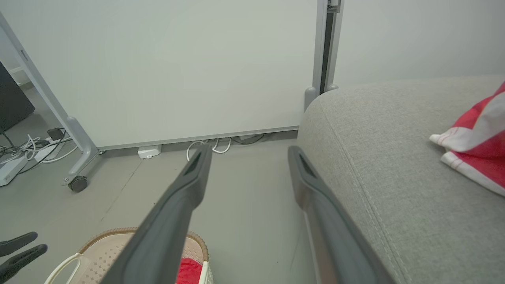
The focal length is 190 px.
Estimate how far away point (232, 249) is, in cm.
50.5
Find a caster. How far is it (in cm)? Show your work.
Location: (79, 183)
Opposite edges: (72, 190), (85, 177)
Size in pixels = √((85 - 72)² + (190 - 177)²) = 18 px
Physical size ≈ 6.7 cm
Depth = focal length · physical size / size in pixels = 190 · 6.7 / 18 = 70.7 cm
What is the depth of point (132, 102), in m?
0.715
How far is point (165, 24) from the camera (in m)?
0.563
